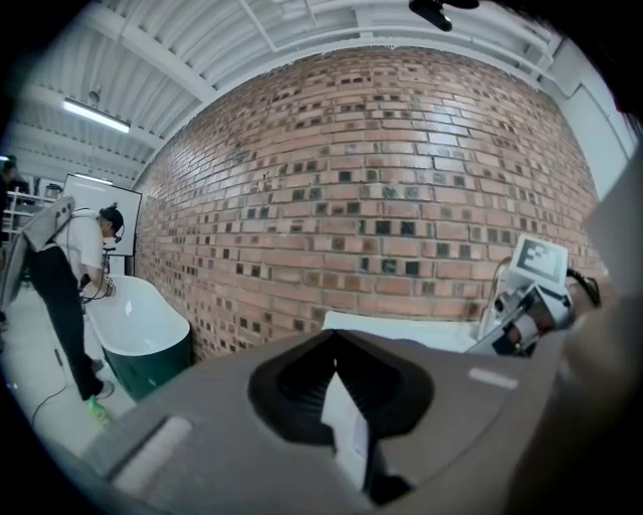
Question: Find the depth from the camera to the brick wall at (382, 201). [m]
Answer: 0.451 m

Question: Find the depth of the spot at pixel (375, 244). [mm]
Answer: 454 mm

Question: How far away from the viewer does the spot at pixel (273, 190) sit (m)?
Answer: 0.562 m

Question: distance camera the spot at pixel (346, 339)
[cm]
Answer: 9.0 cm

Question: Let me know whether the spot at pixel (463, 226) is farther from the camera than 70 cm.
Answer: no

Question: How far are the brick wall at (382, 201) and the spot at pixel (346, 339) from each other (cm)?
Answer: 45.6 cm

